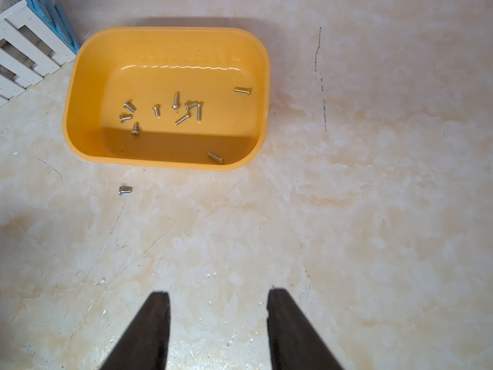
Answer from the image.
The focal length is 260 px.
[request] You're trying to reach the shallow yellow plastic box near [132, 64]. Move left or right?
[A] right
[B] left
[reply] B
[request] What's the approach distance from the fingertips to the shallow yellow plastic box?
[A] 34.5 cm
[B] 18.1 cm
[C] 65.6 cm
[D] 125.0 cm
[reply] A
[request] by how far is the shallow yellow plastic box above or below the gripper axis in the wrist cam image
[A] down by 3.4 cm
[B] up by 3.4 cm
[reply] B
